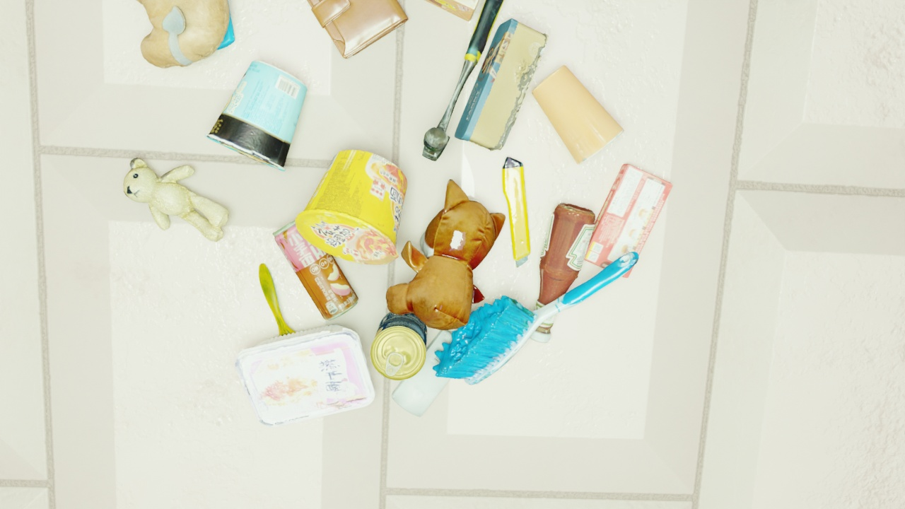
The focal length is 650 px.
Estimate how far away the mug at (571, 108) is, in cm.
90.2
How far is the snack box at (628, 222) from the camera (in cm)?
95.0
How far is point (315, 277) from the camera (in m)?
0.893
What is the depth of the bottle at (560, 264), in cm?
94.3
